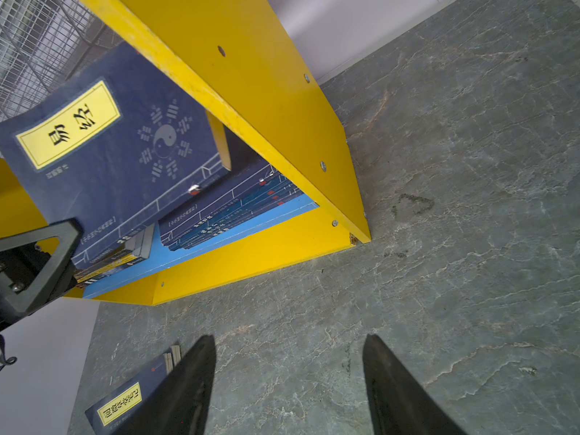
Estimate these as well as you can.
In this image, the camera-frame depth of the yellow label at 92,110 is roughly 19.6 centimetres.
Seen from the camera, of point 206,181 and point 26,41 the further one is point 26,41.
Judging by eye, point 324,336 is 32.8 centimetres from the camera.
